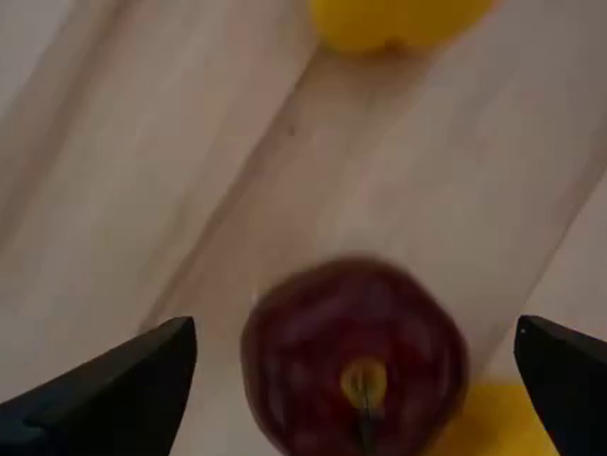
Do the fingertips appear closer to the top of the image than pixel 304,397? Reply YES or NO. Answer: YES
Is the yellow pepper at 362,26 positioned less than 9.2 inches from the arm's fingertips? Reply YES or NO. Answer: YES
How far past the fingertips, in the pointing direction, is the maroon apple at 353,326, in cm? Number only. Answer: 3.3
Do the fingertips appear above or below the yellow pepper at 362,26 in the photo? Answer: below
